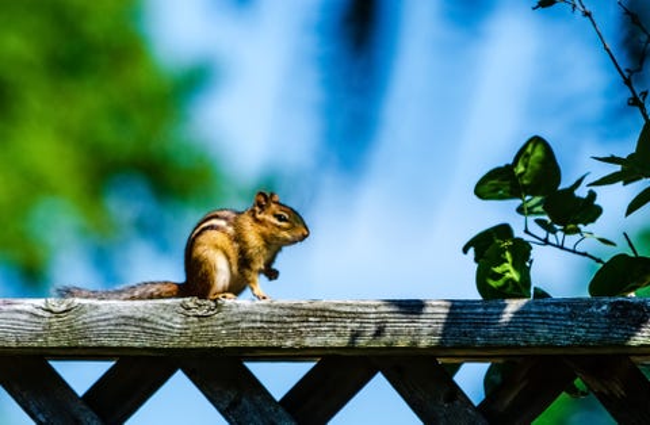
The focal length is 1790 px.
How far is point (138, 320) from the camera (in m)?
1.141
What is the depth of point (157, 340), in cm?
113.6
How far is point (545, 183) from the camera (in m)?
1.255
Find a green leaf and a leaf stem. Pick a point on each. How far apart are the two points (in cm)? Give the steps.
Green leaf: at (505, 270), depth ≈ 120.7 cm
Leaf stem: at (562, 247), depth ≈ 125.0 cm
Difference in the image plane ≈ 4.7 cm
Depth difference = 125.0 − 120.7 = 4.3 cm
Total distance = √(difference in the image plane² + depth difference²) = √(4.7² + 4.3²) = 6.4 cm
